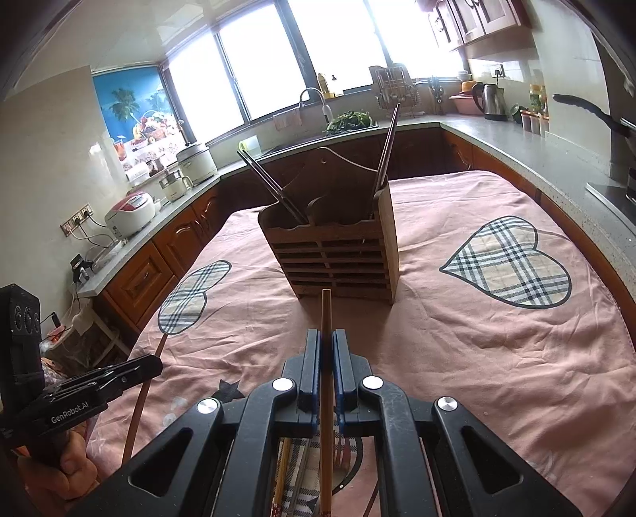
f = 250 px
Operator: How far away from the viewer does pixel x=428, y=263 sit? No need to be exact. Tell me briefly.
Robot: Measured from the camera, pixel x=428, y=263 is 0.3m away.
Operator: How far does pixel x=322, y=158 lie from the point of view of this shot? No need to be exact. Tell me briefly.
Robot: The camera is separated from pixel x=322, y=158 by 0.3m.
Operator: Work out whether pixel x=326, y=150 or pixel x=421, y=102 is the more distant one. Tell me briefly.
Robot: Between pixel x=326, y=150 and pixel x=421, y=102, the one lying at greater depth is pixel x=421, y=102.
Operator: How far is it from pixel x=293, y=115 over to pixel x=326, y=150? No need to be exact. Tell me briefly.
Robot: As the crow flies, pixel x=293, y=115 to pixel x=326, y=150 is 1.7m.
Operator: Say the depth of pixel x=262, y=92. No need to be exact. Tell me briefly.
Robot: The estimated depth of pixel x=262, y=92 from the camera is 1.7m.
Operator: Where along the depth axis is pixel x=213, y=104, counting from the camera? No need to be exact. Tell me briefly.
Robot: The z-distance from the camera to pixel x=213, y=104 is 1.8m.
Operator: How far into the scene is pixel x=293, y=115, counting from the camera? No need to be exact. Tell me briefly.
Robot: The distance from the camera to pixel x=293, y=115 is 1.6m.
